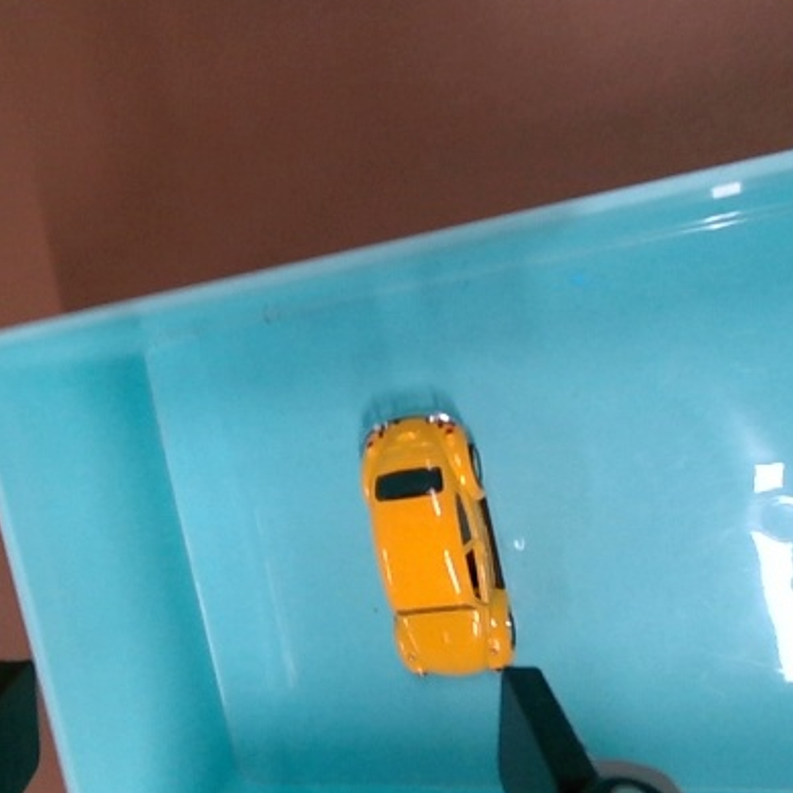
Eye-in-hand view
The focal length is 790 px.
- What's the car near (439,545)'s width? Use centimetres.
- Measured across, the car near (439,545) comes to 4.5 centimetres.
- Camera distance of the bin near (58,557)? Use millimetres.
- Along the camera's viewing axis, the bin near (58,557) is 291 millimetres out.
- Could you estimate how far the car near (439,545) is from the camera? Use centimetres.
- In this image, the depth of the car near (439,545) is roughly 29.8 centimetres.
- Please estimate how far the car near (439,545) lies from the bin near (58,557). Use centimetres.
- The car near (439,545) and the bin near (58,557) sit about 14.2 centimetres from each other.
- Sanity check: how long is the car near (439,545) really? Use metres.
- The actual length of the car near (439,545) is close to 0.103 metres.
